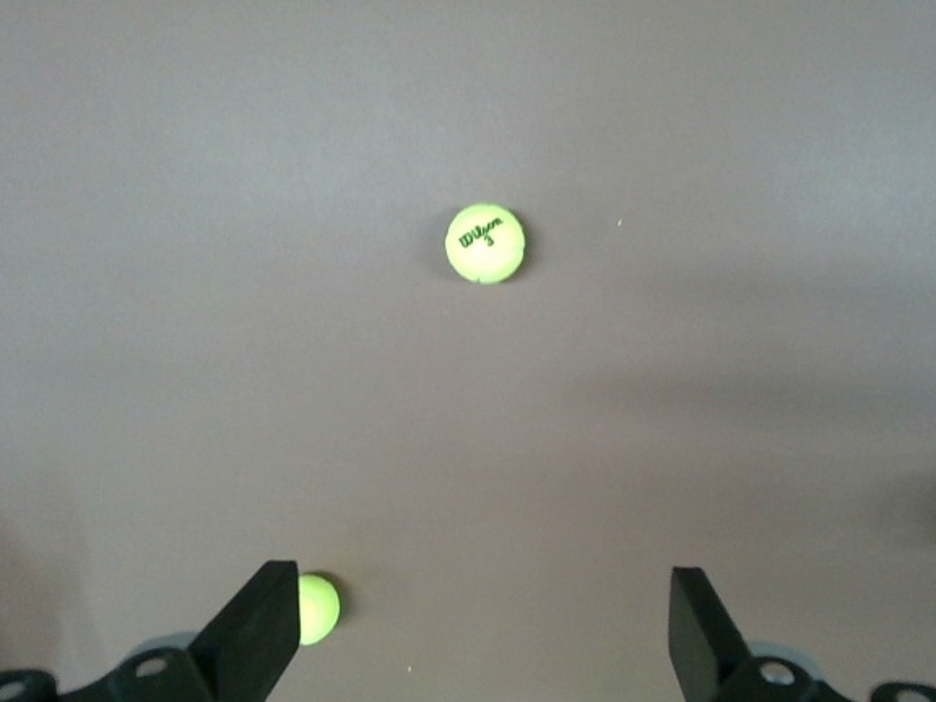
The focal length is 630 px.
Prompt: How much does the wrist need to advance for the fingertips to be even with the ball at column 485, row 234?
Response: Still 38.2 centimeters.

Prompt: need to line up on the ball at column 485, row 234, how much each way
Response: I'd say 2.4 centimeters left and 13.9 centimeters up.

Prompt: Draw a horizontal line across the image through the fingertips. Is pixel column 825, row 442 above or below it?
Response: In the image, pixel column 825, row 442 is above the fingertips.

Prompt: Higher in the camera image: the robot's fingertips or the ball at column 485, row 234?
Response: The ball at column 485, row 234 is higher in the camera image.

